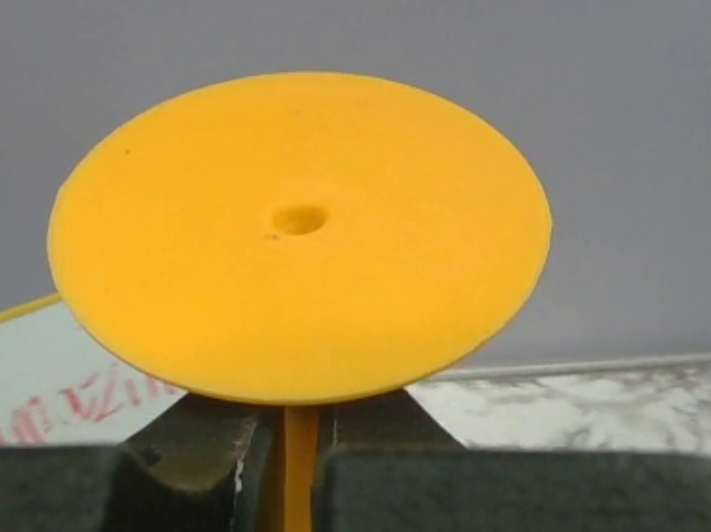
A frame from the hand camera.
1. What is the distance between the camera and the spot at (114, 392)?
A) 189.3 cm
B) 102.2 cm
C) 29.8 cm
D) 55.2 cm
D
2. What is the distance between the camera and the spot at (394, 164)?
A) 11.6 cm
B) 6.2 cm
A
3. Tell me whether the spot at (129, 30) is closer to the camera than the spot at (49, 208).
A) Yes
B) No
A
4. The spot at (114, 392) and the spot at (129, 30): distance?
A) 57.7 cm
B) 26.6 cm
C) 12.3 cm
D) 5.7 cm
B
5. Please determine how far apart the spot at (394, 164) and the spot at (409, 282) are. In cm, please.
2.6 cm
6. What's the z-distance of the spot at (409, 282) from the camera?
A) 14.1 cm
B) 9.8 cm
B
7. At what distance from the camera does the spot at (2, 427) appear?
A) 50.8 cm
B) 102.3 cm
C) 72.1 cm
A
